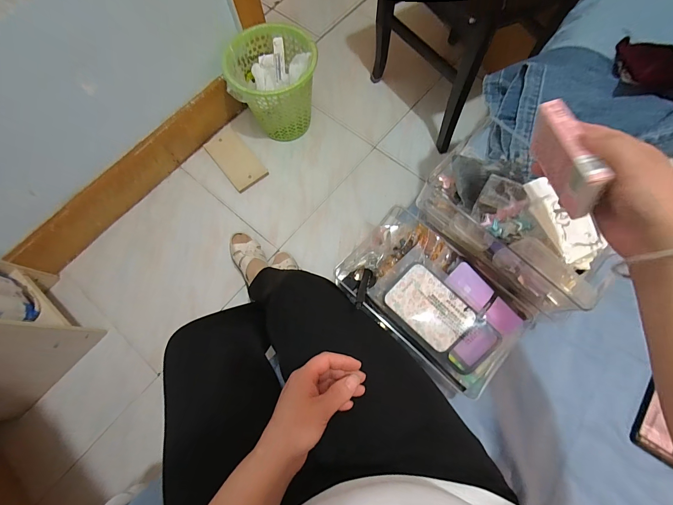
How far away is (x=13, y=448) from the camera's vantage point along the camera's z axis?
800 millimetres

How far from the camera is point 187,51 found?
948mm

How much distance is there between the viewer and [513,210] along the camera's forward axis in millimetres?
430

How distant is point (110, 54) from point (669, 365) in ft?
3.97

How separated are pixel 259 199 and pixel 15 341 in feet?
2.34

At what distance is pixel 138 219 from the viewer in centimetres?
105.9

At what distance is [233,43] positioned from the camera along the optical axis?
0.97 meters

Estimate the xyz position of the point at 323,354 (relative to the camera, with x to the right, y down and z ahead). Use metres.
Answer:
(-0.016, 0.118, 0.365)

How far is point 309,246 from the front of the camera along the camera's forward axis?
101.9 centimetres

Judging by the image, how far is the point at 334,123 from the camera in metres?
1.18

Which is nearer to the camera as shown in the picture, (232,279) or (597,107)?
(597,107)

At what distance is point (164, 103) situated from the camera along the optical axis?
1.03 meters

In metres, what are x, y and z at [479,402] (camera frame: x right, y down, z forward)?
(0.213, 0.225, 0.473)

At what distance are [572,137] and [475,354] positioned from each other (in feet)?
1.00

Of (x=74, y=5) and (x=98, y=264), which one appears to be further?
(x=98, y=264)

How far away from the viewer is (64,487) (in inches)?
32.69

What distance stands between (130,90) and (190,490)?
3.417 ft

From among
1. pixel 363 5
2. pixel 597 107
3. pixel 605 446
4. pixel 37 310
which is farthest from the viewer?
pixel 363 5

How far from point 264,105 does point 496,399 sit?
0.95 m

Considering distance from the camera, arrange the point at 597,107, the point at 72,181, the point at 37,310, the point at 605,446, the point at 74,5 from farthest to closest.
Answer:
the point at 72,181
the point at 37,310
the point at 74,5
the point at 597,107
the point at 605,446

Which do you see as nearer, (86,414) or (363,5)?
(86,414)

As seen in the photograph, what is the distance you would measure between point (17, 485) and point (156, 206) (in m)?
0.81

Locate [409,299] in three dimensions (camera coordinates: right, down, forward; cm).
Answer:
(10.3, 6.6, 44.5)
